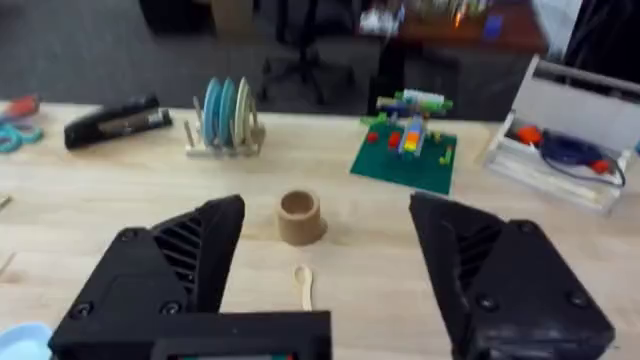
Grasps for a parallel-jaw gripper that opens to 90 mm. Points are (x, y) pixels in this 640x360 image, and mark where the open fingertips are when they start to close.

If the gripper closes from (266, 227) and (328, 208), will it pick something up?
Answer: Yes

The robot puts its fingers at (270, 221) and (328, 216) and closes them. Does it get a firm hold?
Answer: Yes

